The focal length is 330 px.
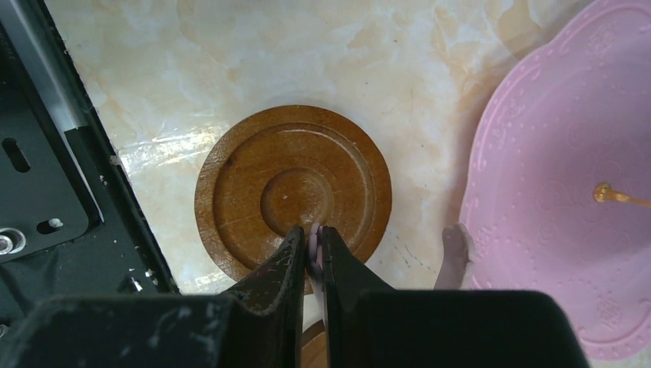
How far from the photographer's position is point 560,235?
0.240m

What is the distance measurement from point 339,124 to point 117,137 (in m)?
0.113

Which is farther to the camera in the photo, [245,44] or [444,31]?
[444,31]

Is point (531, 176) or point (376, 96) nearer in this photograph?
point (376, 96)

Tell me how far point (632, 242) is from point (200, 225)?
0.319m

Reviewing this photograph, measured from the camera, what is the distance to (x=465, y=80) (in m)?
0.201

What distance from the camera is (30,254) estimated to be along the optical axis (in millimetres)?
161

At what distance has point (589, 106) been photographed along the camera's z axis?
22.1 centimetres

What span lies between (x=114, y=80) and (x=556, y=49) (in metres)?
0.244

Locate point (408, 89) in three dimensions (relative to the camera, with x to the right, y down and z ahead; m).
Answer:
(0.048, -0.057, 0.195)

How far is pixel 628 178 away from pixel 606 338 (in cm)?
12.7

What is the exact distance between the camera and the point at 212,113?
0.173 m

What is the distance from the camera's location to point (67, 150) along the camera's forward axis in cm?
15.9

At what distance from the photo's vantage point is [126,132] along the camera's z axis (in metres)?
0.166

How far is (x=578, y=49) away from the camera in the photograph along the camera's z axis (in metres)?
0.203

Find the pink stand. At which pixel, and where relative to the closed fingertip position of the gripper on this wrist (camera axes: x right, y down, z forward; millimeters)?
(560, 192), offset (169, -16, 82)

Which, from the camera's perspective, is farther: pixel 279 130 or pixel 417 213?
pixel 417 213

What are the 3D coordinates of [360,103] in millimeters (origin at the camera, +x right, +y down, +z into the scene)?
(20, -47, 190)
